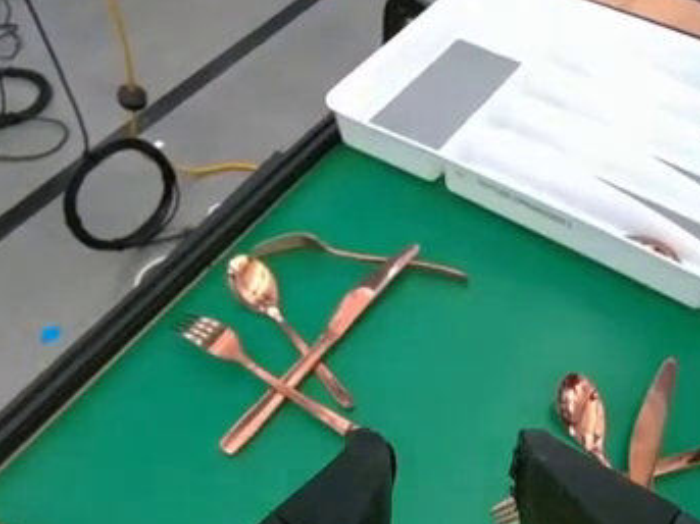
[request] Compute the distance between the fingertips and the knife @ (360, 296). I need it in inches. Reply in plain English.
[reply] 16.7in, roughly.
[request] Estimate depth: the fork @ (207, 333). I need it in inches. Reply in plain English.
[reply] Its depth is about 19.3in.
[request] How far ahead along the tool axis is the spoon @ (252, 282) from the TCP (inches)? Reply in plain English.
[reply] The spoon @ (252, 282) is 16.3in ahead.
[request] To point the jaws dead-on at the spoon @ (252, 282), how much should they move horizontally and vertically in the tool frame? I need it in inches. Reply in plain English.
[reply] It's 4.8in left and 2.8in down in the gripper's frame.
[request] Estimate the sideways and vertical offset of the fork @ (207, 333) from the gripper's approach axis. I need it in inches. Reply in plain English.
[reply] The in-plane displacement from the gripper axis to the fork @ (207, 333) amounts to 5.8in left and 3.9in down.
